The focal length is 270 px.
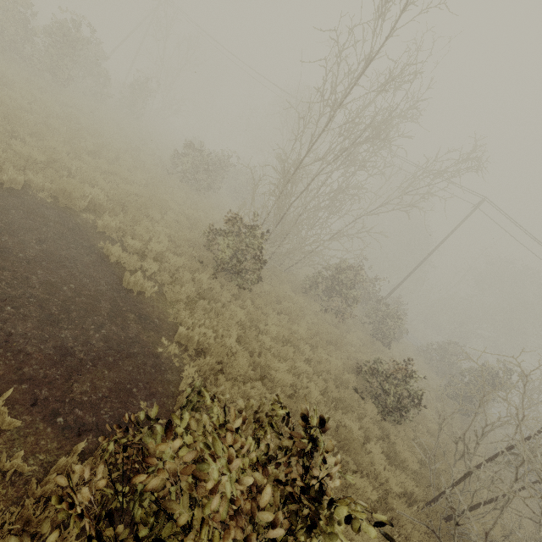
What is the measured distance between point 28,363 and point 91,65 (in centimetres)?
2329

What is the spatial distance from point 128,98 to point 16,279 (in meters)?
24.1

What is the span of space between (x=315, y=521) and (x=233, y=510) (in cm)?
50

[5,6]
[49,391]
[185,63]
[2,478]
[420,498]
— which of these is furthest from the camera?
[185,63]

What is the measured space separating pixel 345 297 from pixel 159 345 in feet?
36.3

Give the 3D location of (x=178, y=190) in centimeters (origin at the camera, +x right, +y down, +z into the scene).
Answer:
(-490, -423, 1431)

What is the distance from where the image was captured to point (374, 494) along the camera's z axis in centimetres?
543

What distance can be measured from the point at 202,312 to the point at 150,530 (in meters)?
5.80

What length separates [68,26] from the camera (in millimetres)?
14273

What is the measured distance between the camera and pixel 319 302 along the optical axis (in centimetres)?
1577

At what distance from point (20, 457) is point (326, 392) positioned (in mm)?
7022

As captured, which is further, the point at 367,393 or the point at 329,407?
the point at 367,393

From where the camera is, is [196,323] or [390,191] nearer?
[196,323]

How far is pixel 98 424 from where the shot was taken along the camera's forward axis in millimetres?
3777

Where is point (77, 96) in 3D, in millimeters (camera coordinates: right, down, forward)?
(-12072, -10857, 16906)

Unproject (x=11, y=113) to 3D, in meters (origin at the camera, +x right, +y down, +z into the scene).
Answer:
(-8.61, -5.24, 8.98)

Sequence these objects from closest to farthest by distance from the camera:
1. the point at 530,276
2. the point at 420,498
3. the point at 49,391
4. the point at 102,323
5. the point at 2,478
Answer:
the point at 2,478 → the point at 49,391 → the point at 102,323 → the point at 420,498 → the point at 530,276

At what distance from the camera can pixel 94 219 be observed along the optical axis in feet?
25.8

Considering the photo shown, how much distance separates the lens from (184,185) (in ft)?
52.5

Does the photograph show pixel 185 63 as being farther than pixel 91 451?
Yes

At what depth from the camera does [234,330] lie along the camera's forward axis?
7.21 m

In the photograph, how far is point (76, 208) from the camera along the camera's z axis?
7.62 metres
